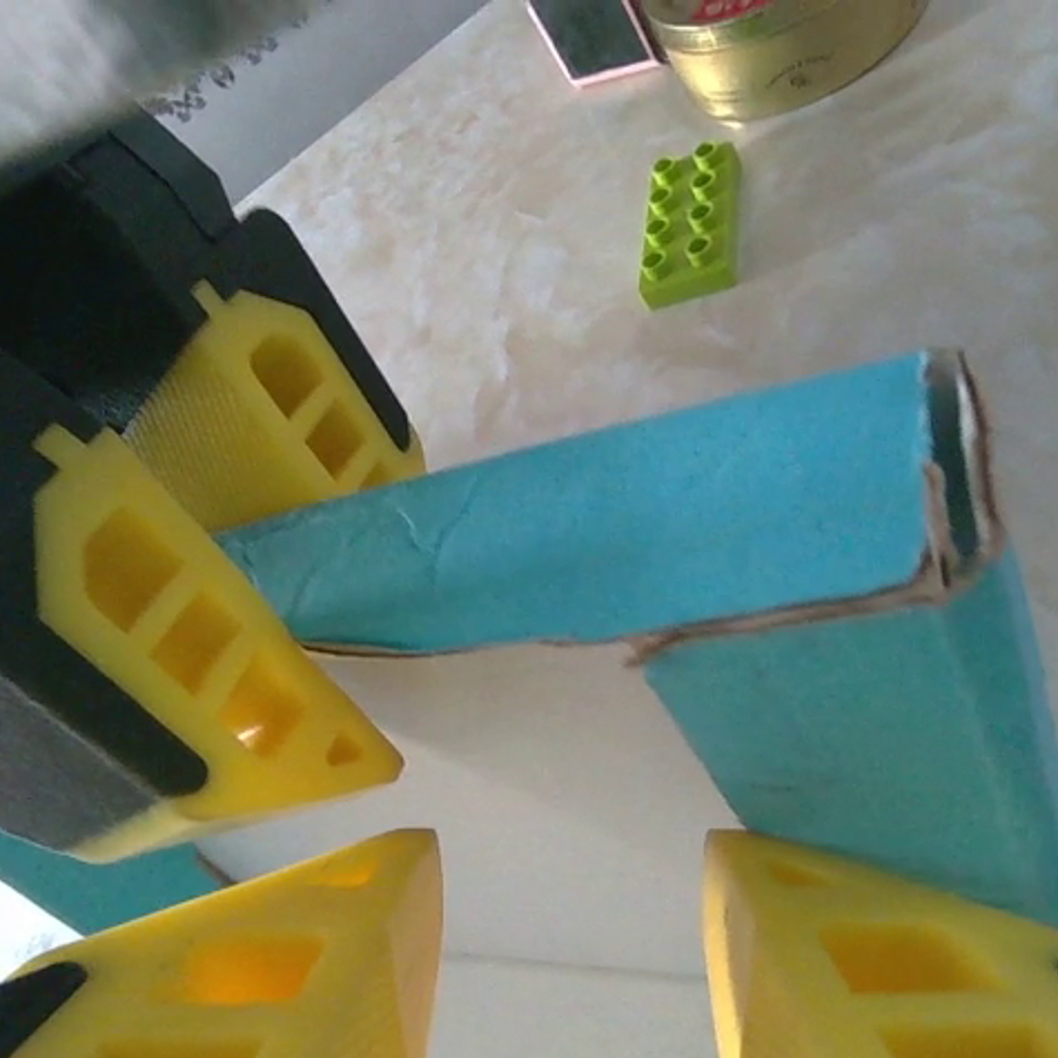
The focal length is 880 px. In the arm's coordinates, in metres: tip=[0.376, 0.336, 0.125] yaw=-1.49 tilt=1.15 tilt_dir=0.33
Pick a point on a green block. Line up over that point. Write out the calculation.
Green block: at (689, 239)
Spot straight below the gripper: (837, 1011)
Gap right in the picture ≈ -0.001 m
Gap up in the picture ≈ 0.224 m
Picture right, in the arm's axes = (cos(yaw), sin(yaw)) = (cos(-1.49), sin(-1.49)) = (0.081, -0.997)
Picture up, in the arm's axes = (-sin(yaw), cos(yaw)) = (0.997, 0.081)
Move = gap right · picture right + gap up · picture up = -0.001 · (0.081, -0.997) + 0.224 · (0.997, 0.081) = (0.223, 0.019) m
New position = tip + move = (0.376, 0.336) + (0.223, 0.019) = (0.599, 0.355) m
Length of the move = √(0.223² + 0.019²) = 0.224 m
Lined up to begin with (within 0.02 m)? 0.224 ≥ 0.02, so no
